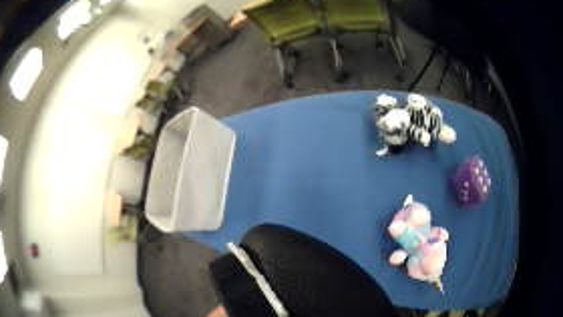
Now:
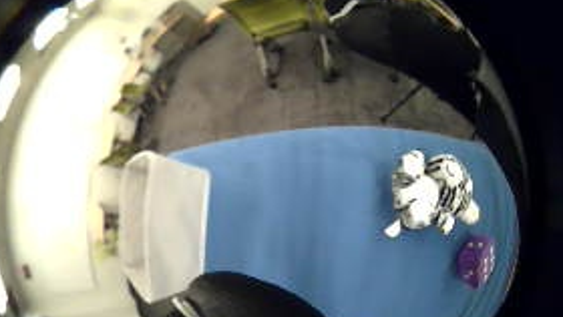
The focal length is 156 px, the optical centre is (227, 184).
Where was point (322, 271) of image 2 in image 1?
[332, 195]
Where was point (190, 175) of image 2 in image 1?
[221, 129]
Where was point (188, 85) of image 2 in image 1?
[209, 85]
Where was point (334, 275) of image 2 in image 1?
[342, 198]
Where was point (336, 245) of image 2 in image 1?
[340, 171]
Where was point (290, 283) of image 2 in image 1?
[304, 211]
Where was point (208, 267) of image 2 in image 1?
[229, 212]
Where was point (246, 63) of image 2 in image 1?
[265, 65]
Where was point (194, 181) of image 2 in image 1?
[224, 135]
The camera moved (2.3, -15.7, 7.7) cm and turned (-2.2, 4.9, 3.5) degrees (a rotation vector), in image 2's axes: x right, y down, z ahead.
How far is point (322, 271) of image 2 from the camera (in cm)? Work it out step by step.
Match in image 1: (332, 195)
Lens distortion: too large to triangulate
Depth by eye ≈ 22.7 cm
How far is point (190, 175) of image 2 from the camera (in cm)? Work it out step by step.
Match in image 1: (221, 129)
Lens distortion: small
Without the rotation = (221, 129) rotated by (2.2, -4.9, -3.5) degrees = (204, 123)
Parallax in y = 123 − 175 = -52 px
Pixels from centre = 123 − 184 = -61 px
Depth = (focal length × move down − pixels from centre × move ahead) / parallax = (156 × (-15.7) − (-61) × 7.7) / (-52) = (-2449.2 − (-469.7)) / (-52) = -1979.5 / (-52) = 38.1 cm
